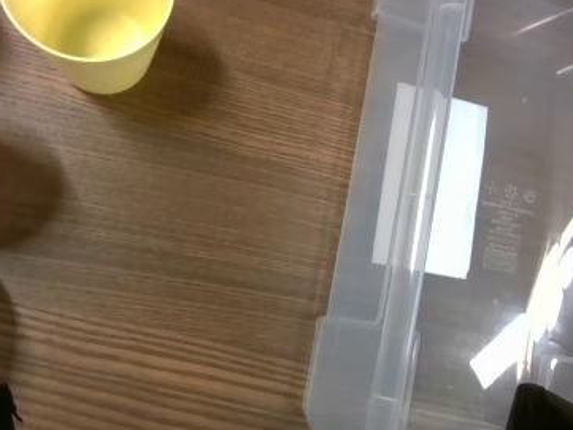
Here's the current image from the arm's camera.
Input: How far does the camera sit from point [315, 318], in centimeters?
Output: 32.9
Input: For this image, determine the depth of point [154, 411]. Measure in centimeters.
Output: 30.1
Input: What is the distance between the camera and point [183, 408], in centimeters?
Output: 30.5
